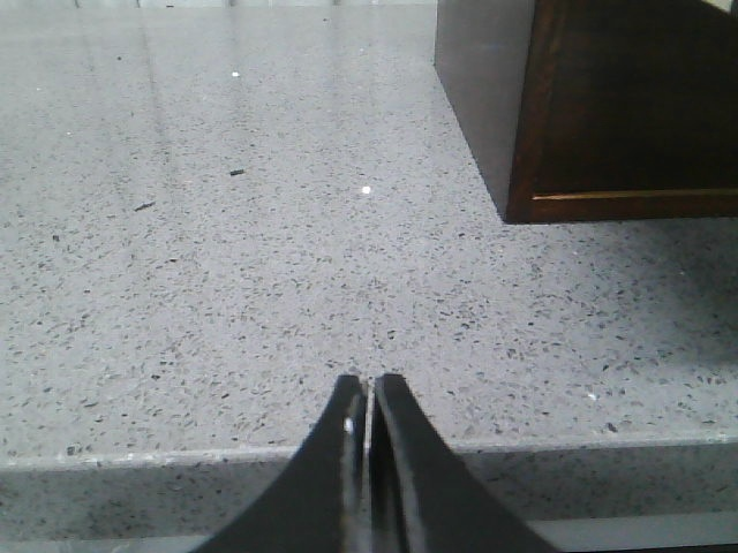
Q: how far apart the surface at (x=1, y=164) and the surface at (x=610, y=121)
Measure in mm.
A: approximately 323 mm
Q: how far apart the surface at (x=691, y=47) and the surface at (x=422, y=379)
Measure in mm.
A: approximately 160 mm
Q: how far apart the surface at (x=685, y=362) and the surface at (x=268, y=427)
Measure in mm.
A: approximately 137 mm
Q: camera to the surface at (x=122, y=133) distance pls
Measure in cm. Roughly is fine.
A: approximately 36 cm
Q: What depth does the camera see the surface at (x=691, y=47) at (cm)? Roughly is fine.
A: approximately 22 cm
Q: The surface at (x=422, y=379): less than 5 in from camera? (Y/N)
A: N
